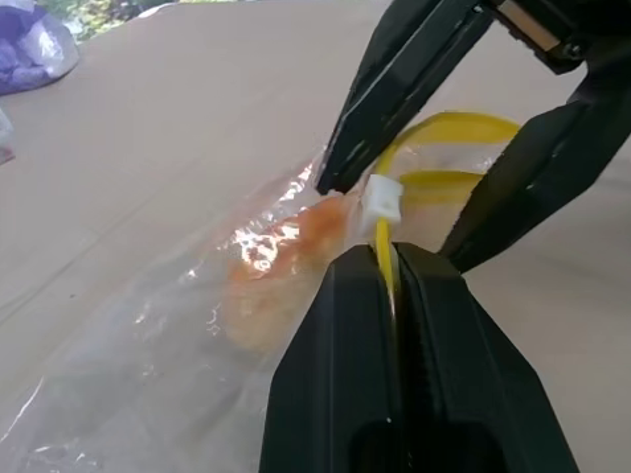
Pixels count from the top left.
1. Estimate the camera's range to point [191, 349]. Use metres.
0.20m.
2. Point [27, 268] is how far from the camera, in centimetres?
27cm.
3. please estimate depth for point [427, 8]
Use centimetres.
11cm.
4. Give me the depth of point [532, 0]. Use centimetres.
12cm.
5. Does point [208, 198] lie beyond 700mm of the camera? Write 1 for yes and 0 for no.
0
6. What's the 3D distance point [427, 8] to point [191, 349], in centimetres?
15cm.
